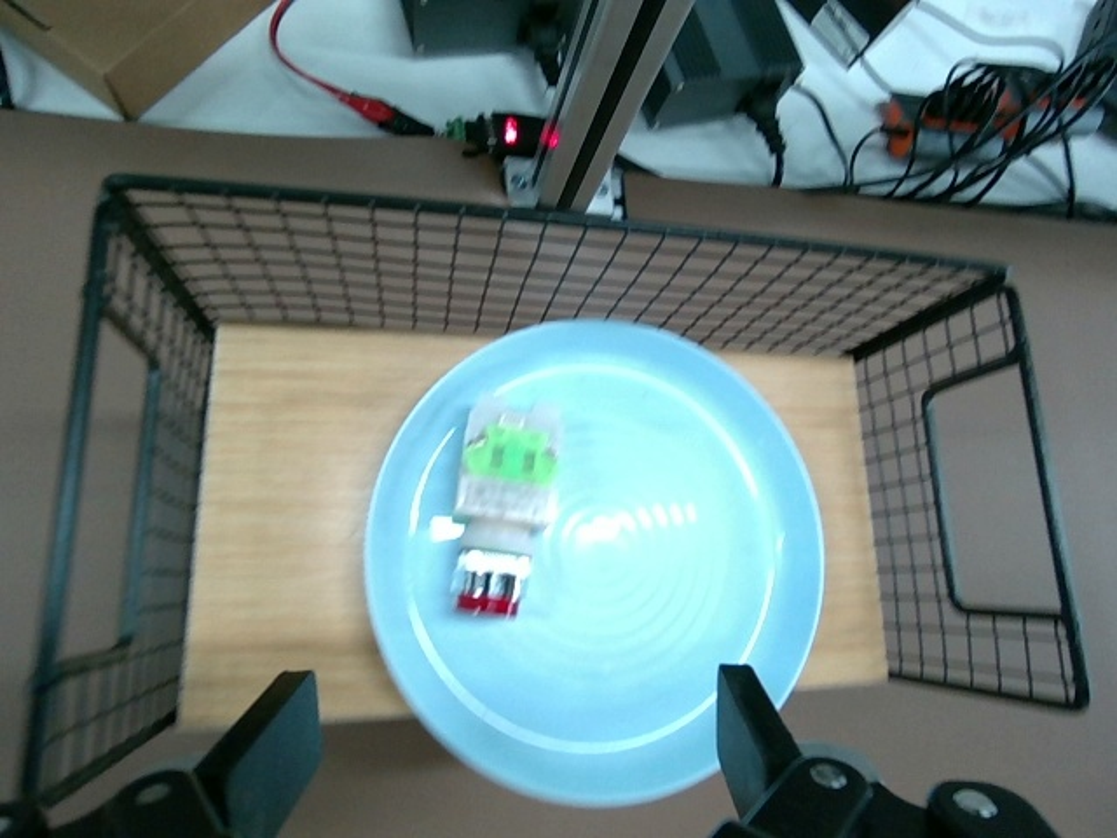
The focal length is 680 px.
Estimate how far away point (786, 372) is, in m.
0.322
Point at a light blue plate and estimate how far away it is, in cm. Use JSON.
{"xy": [676, 568], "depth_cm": 28.5}
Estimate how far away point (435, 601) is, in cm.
25.5
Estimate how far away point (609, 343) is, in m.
0.285
